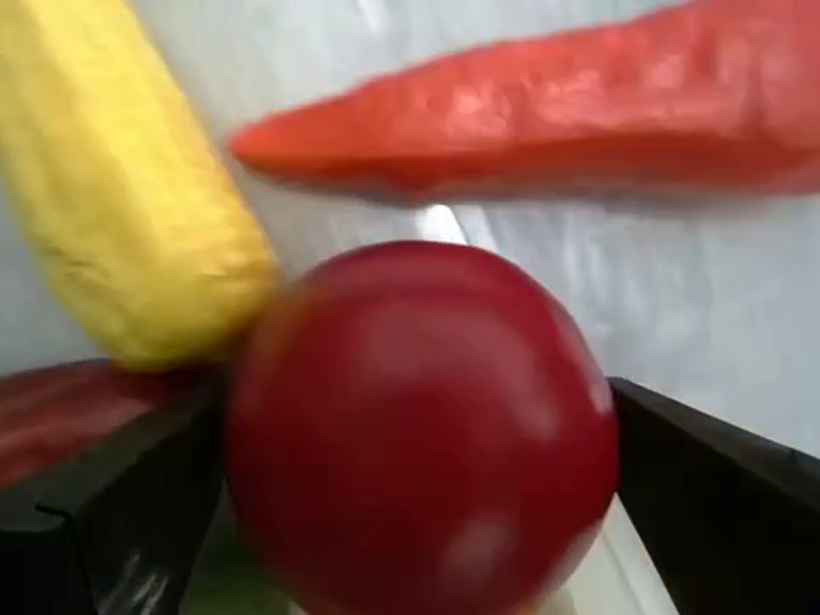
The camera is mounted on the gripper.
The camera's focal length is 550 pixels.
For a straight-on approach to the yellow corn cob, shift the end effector 5.5 cm to the left and 4.1 cm up.
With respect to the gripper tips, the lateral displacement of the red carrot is 3.7 cm to the right.
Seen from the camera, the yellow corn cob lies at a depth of 10.3 cm.
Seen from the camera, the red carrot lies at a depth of 11.6 cm.
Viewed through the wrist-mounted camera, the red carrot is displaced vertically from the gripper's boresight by 5.4 cm up.
